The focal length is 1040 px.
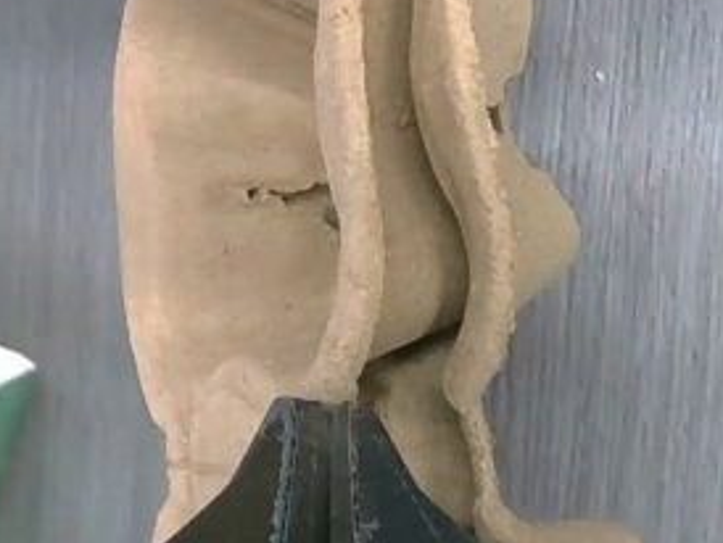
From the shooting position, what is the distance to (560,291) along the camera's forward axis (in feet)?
0.872

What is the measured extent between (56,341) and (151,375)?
13.0cm

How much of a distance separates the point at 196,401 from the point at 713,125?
0.143m

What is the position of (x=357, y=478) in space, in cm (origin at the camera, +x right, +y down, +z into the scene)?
(0.0, 2.2, 11.1)

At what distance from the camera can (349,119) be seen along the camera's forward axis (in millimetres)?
139

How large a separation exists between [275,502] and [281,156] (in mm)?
120

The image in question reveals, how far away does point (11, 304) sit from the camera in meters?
0.331

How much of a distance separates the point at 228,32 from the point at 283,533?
5.34 inches

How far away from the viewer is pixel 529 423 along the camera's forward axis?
0.878 feet

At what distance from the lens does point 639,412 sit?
0.258m

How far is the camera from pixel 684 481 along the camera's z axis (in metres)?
0.253

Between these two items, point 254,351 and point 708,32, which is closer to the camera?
point 254,351

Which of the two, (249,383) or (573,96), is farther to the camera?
(573,96)

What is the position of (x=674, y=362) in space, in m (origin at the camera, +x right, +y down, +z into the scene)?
(0.077, 0.023, 0.255)

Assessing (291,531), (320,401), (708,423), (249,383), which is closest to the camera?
(291,531)

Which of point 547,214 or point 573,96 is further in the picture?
point 573,96

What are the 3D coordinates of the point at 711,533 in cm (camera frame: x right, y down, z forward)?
(8.5, 6.4, 25.0)

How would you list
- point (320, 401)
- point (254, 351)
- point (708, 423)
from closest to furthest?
point (320, 401), point (254, 351), point (708, 423)

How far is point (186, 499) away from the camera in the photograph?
0.197 meters

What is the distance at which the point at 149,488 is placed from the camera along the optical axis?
31.0 centimetres

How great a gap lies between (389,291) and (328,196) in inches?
2.75

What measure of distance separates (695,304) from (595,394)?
33 mm

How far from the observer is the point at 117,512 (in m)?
0.314
